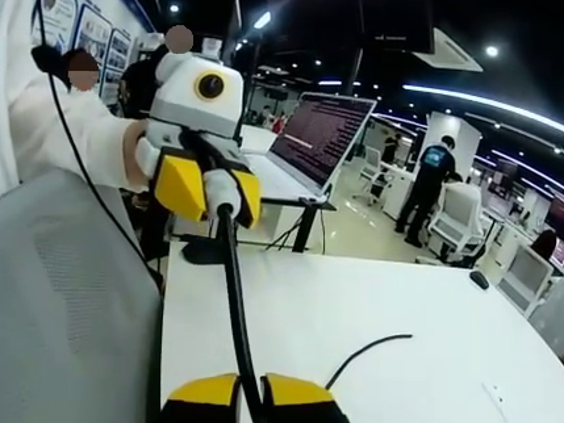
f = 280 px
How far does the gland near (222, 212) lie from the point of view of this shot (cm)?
Approximately 14.8 cm.
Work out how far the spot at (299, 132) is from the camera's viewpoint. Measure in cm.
It's roughly 73.8 cm from the lens.
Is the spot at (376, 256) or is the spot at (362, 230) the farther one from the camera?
It would be the spot at (362, 230).
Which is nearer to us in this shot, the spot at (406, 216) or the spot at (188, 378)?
The spot at (188, 378), it seems.
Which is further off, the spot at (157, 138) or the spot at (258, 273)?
Farther: the spot at (258, 273)
